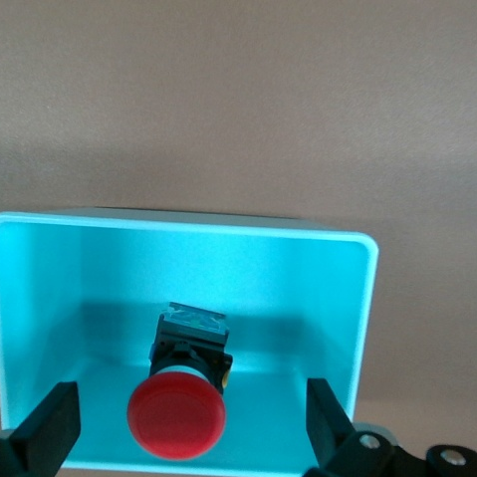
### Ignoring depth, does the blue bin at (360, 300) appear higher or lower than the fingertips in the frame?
Higher.

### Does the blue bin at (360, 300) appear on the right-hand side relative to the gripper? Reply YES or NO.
YES.

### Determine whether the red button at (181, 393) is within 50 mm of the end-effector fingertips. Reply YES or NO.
YES.

